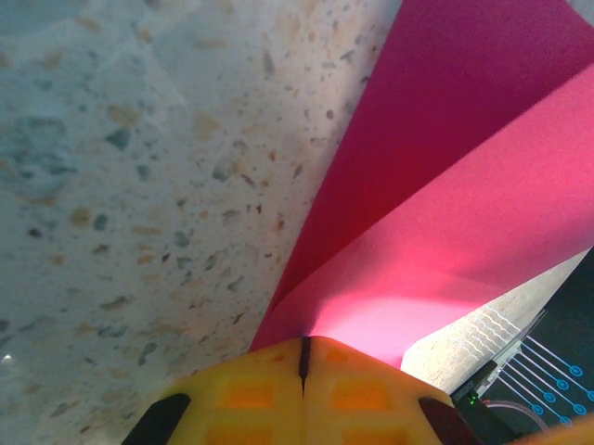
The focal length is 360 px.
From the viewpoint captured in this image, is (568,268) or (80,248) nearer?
(80,248)

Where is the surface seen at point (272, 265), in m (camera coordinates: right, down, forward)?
(-0.005, 0.008, 0.067)

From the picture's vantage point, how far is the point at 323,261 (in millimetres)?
73

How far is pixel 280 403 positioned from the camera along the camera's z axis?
61 mm

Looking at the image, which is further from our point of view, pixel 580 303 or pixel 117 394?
pixel 580 303

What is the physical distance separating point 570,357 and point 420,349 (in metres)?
0.590

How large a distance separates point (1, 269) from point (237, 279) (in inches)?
1.30

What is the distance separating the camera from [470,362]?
1.170 feet

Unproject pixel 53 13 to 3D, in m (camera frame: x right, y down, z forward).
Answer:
(-0.020, -0.017, 0.030)

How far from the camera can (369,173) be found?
0.207 ft

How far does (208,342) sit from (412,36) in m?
0.063

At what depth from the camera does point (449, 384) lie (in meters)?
0.351

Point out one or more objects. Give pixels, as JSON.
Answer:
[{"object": "paper", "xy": [446, 185]}]

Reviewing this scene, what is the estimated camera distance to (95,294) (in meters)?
0.047

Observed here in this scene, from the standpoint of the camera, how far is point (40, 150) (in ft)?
0.112

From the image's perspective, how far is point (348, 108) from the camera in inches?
2.23

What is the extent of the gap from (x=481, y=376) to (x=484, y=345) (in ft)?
0.504
